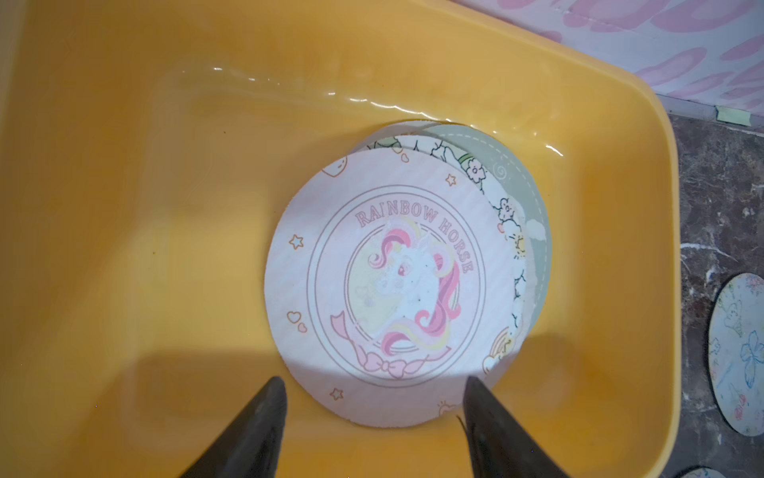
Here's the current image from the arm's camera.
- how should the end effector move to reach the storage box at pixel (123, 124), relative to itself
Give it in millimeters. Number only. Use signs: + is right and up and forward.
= [-123, 76, 79]
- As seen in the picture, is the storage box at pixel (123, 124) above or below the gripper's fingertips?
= above
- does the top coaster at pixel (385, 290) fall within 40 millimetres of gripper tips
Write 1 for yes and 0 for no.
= 0
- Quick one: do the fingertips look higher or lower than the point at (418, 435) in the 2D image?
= higher
